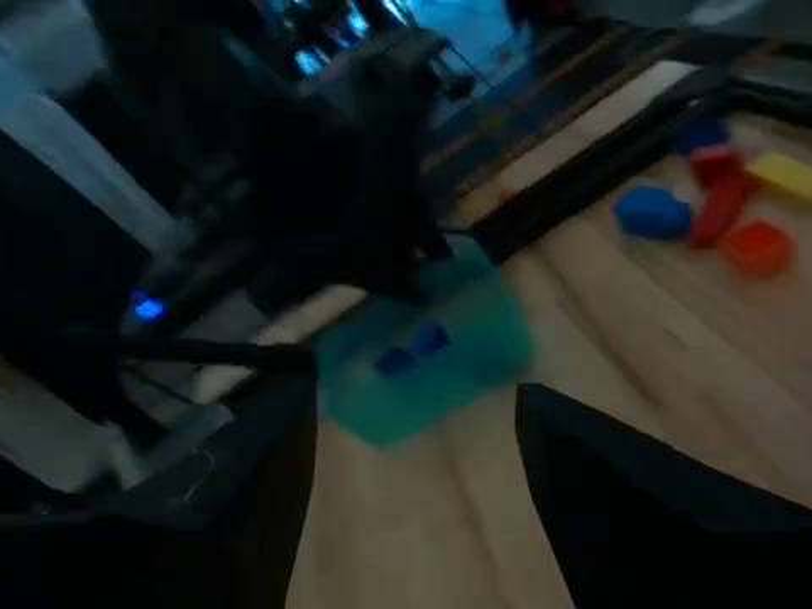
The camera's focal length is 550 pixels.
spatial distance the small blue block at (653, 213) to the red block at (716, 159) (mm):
70
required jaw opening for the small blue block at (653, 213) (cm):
4
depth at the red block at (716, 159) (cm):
45
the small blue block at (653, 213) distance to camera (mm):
453
